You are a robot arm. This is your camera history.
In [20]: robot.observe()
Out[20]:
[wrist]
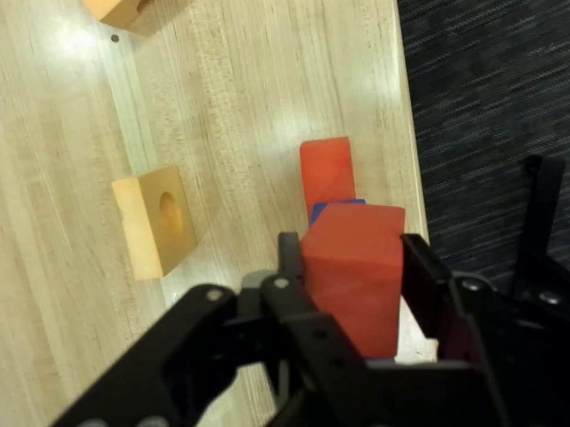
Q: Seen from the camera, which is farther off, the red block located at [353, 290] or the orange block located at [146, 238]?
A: The orange block
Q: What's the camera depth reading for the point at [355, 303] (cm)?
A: 15.8 centimetres
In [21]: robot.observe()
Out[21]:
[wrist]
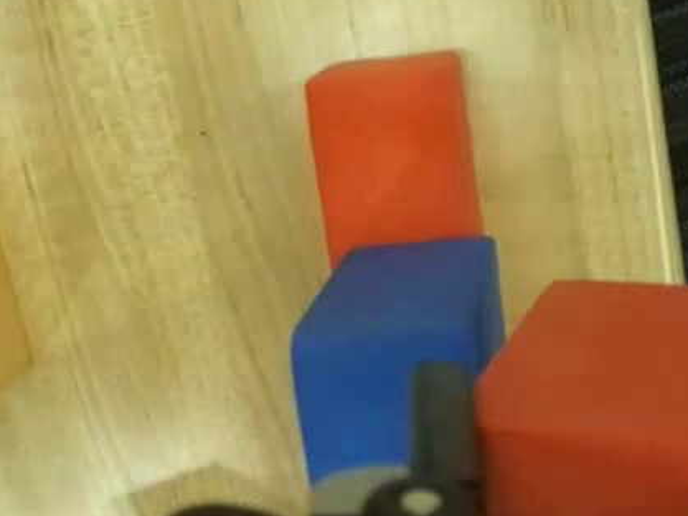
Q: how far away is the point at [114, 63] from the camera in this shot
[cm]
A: 34.5 centimetres
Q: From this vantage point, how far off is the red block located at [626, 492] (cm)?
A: 15.6 centimetres
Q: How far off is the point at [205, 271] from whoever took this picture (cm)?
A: 35.4 centimetres
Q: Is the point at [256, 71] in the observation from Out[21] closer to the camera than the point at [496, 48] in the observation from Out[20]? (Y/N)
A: Y
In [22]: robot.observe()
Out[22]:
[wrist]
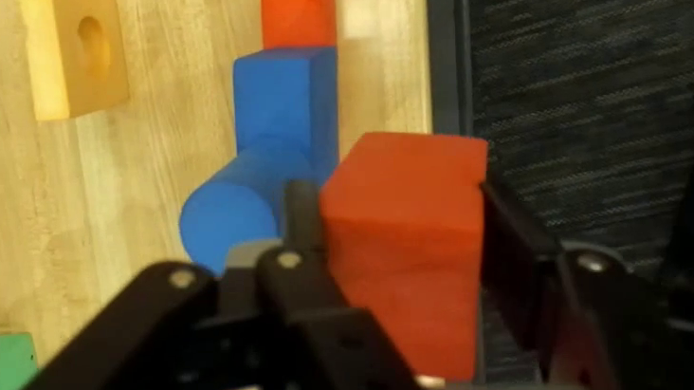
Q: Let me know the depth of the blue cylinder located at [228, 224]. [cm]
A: 25.1 centimetres
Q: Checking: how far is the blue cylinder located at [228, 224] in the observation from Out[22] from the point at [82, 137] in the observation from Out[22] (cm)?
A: 25.7 centimetres
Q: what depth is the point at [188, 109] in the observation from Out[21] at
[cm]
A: 34.3 centimetres
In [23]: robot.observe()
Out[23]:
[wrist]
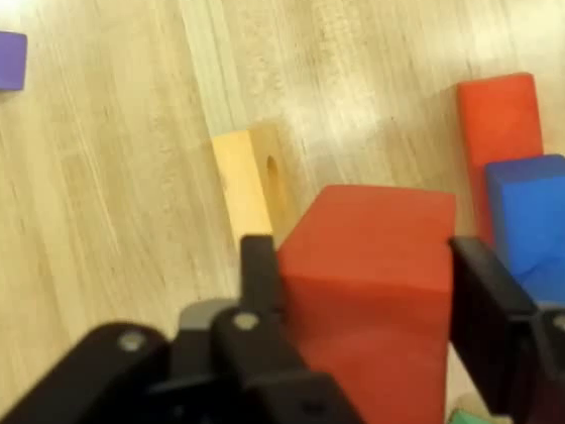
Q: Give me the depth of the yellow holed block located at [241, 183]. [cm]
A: 38.6 centimetres
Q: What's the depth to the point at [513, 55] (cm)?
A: 42.5 centimetres
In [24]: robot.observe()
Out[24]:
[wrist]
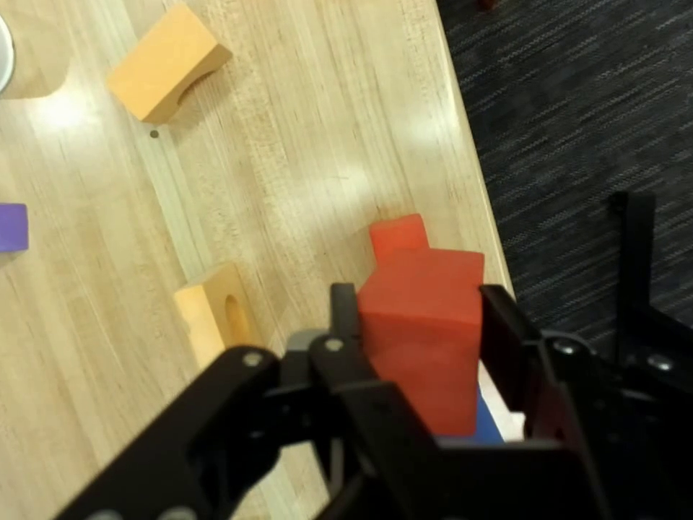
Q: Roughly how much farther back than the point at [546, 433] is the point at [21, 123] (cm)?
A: 28.9 centimetres
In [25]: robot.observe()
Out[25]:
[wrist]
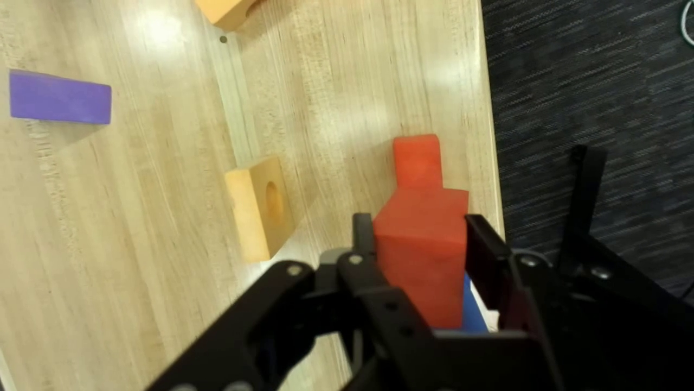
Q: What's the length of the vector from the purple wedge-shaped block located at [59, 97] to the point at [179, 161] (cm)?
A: 11.2 centimetres
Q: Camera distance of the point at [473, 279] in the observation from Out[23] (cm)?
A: 15.3 centimetres
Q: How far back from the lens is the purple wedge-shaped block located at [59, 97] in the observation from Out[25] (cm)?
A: 35.4 centimetres
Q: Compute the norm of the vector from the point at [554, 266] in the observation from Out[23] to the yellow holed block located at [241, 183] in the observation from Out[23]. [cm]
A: 15.6 centimetres
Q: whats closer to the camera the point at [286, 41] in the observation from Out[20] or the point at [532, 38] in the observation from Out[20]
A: The point at [286, 41] in the observation from Out[20]
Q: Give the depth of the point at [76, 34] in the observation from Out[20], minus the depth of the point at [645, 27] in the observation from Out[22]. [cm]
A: -95.7 centimetres
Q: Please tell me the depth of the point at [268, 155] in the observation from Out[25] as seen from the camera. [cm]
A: 37.3 centimetres
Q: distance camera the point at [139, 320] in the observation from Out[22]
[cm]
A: 10.3 centimetres
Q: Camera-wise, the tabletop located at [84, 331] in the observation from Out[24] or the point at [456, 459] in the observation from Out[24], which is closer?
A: The point at [456, 459] in the observation from Out[24]
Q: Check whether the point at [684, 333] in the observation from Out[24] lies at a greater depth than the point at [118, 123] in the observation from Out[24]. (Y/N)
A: Y
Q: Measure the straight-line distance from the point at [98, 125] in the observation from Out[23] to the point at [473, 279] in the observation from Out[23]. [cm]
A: 36.8 centimetres
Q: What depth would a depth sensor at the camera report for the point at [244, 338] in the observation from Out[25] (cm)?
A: 8.9 centimetres
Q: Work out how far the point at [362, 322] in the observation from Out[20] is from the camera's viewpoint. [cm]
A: 16.0 centimetres
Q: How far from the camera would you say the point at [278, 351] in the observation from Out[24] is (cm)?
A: 41.6 centimetres
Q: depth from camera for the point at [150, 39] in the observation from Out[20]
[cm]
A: 34.9 centimetres
